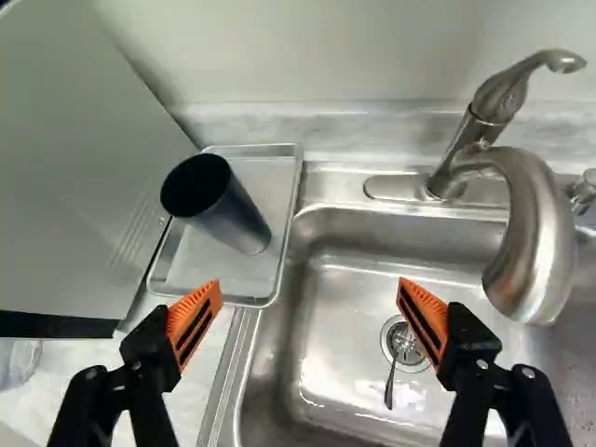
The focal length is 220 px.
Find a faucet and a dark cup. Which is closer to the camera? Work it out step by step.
Faucet: at (526, 281), depth ≈ 14.9 cm
Dark cup: at (203, 195), depth ≈ 31.2 cm
Comparison: 14.9 < 31.2
Closer: faucet
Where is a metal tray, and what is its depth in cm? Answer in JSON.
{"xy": [191, 258], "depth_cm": 40.9}
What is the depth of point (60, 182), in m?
0.255
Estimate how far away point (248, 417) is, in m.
0.313
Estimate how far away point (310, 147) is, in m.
0.453
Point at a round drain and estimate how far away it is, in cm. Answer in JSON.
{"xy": [398, 340], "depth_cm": 47.7}
